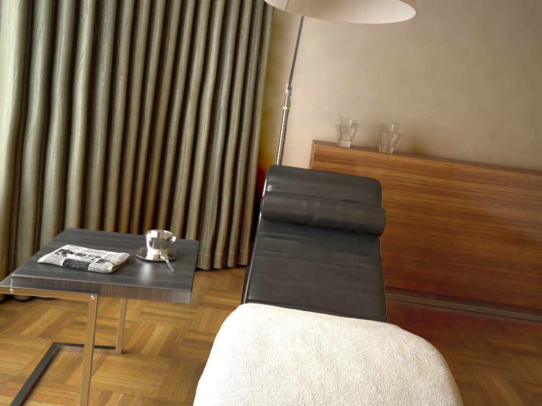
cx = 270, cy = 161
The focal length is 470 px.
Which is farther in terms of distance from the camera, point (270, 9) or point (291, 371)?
point (270, 9)

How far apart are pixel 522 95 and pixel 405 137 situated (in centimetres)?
82

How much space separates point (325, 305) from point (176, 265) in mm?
637

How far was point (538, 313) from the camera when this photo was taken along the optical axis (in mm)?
2901

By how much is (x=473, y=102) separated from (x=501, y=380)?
5.84 ft

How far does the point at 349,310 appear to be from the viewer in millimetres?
1844

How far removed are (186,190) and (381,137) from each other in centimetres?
125

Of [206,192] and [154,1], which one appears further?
[206,192]

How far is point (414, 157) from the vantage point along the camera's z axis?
2879 mm

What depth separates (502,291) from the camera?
2868 millimetres

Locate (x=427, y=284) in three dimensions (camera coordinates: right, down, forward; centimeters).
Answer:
(97, 76, 289)

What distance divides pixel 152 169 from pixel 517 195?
2.16 meters

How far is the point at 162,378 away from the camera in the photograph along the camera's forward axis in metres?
1.81

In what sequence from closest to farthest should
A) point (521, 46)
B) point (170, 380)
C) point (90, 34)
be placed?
point (170, 380)
point (90, 34)
point (521, 46)

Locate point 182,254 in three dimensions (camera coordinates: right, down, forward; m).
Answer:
(-0.32, 0.34, 1.71)

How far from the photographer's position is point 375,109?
322 cm

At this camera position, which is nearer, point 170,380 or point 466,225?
point 170,380

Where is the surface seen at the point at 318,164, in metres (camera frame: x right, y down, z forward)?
(0.29, 0.02, 2.84)

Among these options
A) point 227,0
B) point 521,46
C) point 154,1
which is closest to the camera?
point 154,1

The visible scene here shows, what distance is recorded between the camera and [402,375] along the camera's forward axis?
1.14m

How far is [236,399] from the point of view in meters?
1.03

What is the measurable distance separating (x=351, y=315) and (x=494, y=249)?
1.46m

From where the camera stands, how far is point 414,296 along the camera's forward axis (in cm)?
292
